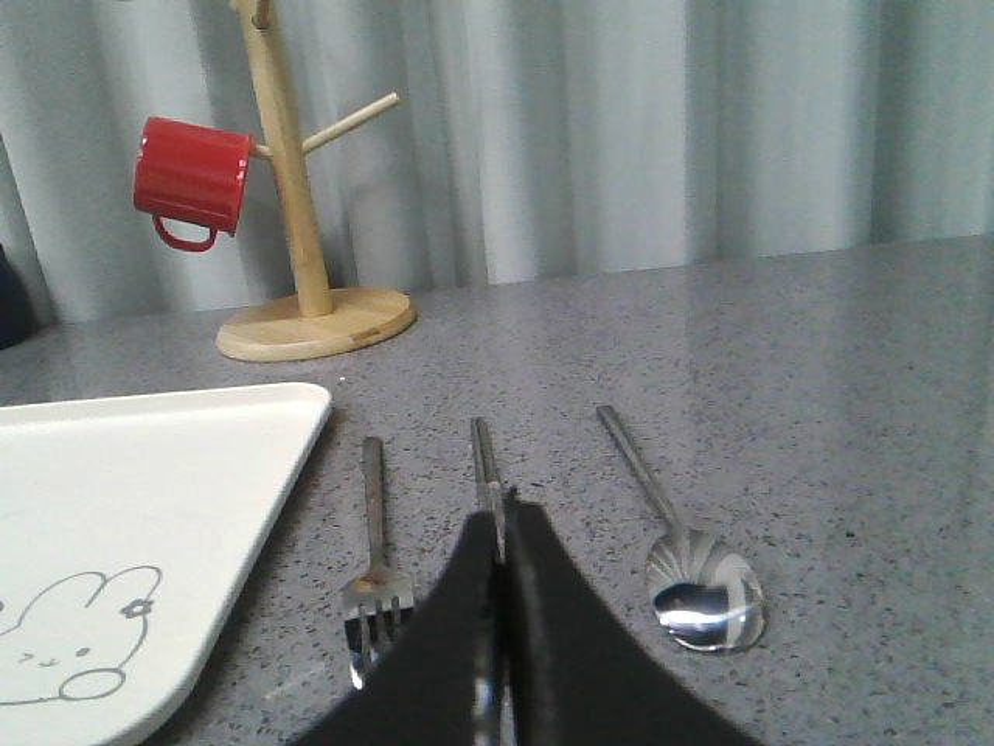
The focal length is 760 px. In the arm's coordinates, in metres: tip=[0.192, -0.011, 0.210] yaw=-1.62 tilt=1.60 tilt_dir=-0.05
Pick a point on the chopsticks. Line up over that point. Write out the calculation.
Chopsticks: at (486, 473)
Spot straight below the gripper: below the image
Offset right in the image ≈ -0.020 m
Offset up in the image ≈ 0.216 m
Image right, in the arm's axes = (cos(yaw), sin(yaw)) = (cos(-1.62), sin(-1.62)) = (-0.049, -0.999)
Image up, in the arm's axes = (-sin(yaw), cos(yaw)) = (0.999, -0.049)
Move = offset right × image right + offset up × image up = -0.020 × (-0.049, -0.999) + 0.216 × (0.999, -0.049) = (0.217, 0.009) m
Goal = tip + move = (0.192, -0.011) + (0.217, 0.009) = (0.409, -0.002) m
Distance to move = √(0.217² + 0.009²) = 0.217 m
Lined up before moving (within 0.02 m)? 0.217 ≥ 0.02, so no
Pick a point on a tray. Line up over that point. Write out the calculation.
Tray: at (142, 513)
Spot straight below the gripper: below the image
Offset right in the image ≈ -0.176 m
Offset up in the image ≈ 0.205 m
Image right, in the arm's axes = (cos(yaw), sin(yaw)) = (cos(-1.62), sin(-1.62)) = (-0.049, -0.999)
Image up, in the arm's axes = (-sin(yaw), cos(yaw)) = (0.999, -0.049)
Move = offset right × image right + offset up × image up = -0.176 × (-0.049, -0.999) + 0.205 × (0.999, -0.049) = (0.213, 0.166) m
Goal = tip + move = (0.192, -0.011) + (0.213, 0.166) = (0.405, 0.155) m
Distance to move = √(0.213² + 0.166²) = 0.270 m
Lined up before moving (within 0.02 m)? 0.270 ≥ 0.02, so no
